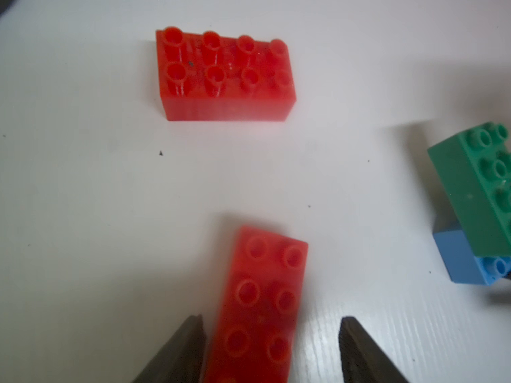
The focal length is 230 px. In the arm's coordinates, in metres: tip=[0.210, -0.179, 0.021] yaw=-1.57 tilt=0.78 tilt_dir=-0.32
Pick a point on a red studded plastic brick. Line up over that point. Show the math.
Red studded plastic brick: at (264, 297)
Spot straight below the gripper: (272, 328)
Offset right in the image ≈ -0.006 m
Offset up in the image ≈ 0.012 m
Image right, in the arm's axes = (cos(yaw), sin(yaw)) = (cos(-1.57), sin(-1.57)) = (0.001, -1.000)
Image up, in the arm's axes = (-sin(yaw), cos(yaw)) = (1.000, 0.001)
Move = offset right · image right + offset up · image up = -0.006 · (0.001, -1.000) + 0.012 · (1.000, 0.001) = (0.012, 0.006) m
Target = tip + move = (0.210, -0.179) + (0.012, 0.006) = (0.222, -0.173) m
Length of the move = √(0.012² + 0.006²) = 0.013 m
Lined up to begin with (within 0.02 m)? 0.013 < 0.02, so yes
